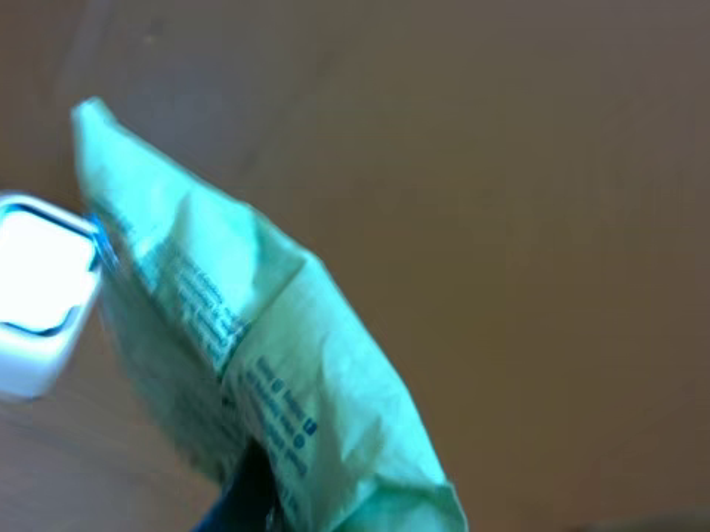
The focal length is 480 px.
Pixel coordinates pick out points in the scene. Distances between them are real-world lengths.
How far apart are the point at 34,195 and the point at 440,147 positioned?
0.355 meters

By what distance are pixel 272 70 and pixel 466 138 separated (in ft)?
0.439

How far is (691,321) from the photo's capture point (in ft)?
1.278

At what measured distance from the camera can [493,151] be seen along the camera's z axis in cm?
32.4

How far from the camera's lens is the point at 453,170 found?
337 mm

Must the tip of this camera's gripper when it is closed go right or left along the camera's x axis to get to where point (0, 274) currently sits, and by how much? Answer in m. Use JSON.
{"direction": "left", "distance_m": 0.228}

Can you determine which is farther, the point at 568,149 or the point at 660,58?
the point at 568,149

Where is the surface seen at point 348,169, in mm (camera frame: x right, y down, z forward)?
(-5, -70, 346)

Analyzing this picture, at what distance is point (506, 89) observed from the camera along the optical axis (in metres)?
0.298

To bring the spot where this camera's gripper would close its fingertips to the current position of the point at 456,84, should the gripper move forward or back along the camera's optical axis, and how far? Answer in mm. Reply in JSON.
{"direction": "forward", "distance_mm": 205}

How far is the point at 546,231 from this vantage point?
0.357 metres

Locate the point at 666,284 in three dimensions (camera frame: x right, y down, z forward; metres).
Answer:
(0.228, 0.014, 0.372)

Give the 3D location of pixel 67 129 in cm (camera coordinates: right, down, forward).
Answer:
(-22.8, -10.9, 35.9)

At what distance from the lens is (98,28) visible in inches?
11.94

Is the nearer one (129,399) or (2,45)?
(2,45)

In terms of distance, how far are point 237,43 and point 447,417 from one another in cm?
41.6

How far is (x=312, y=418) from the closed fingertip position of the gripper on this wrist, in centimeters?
2.9

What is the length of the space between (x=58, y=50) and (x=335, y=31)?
0.199m

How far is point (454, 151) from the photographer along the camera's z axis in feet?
1.075

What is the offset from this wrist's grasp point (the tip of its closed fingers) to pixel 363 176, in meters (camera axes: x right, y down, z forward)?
(0.014, -0.099, 0.255)

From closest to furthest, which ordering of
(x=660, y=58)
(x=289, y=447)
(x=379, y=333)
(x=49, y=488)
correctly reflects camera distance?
(x=289, y=447) → (x=660, y=58) → (x=49, y=488) → (x=379, y=333)

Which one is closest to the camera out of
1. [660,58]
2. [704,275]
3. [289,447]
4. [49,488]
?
[289,447]

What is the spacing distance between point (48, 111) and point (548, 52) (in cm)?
35.5

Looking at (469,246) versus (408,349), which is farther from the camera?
(408,349)

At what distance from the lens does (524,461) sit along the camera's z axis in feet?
1.822

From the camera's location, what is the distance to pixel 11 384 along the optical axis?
31.3 centimetres

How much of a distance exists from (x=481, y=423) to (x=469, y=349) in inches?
4.65
